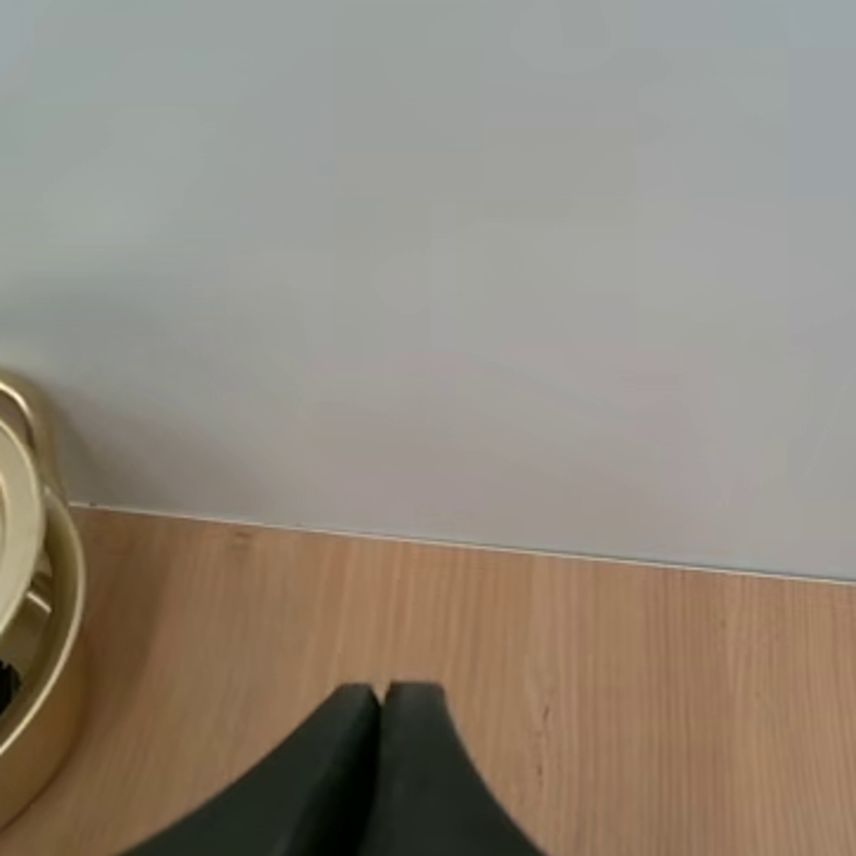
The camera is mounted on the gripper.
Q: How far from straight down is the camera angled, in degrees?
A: 41
